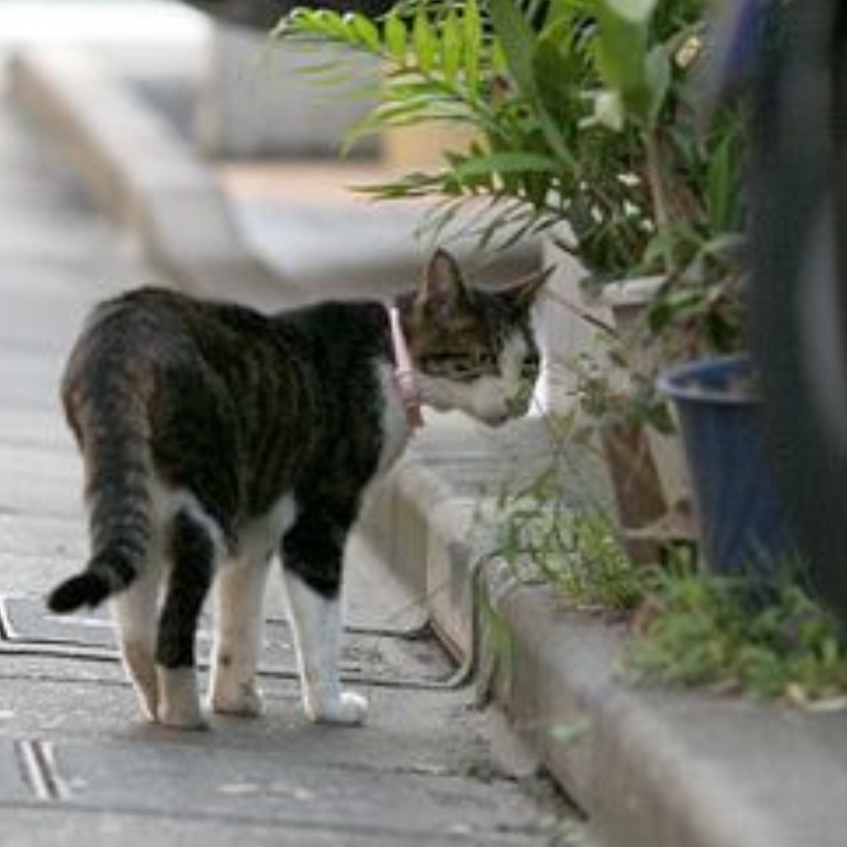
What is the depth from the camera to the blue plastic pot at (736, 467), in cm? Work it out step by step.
Edges: (701, 359), (758, 582)
Real size across the view ≈ 29.1 cm
Apparent size = √((758 - 701)² + (582 - 359)²) = 230 px
Focal length ≈ 7160 px
Distance = focal length · real size / apparent size = 7160 · 29.1 / 230 = 905.9 cm
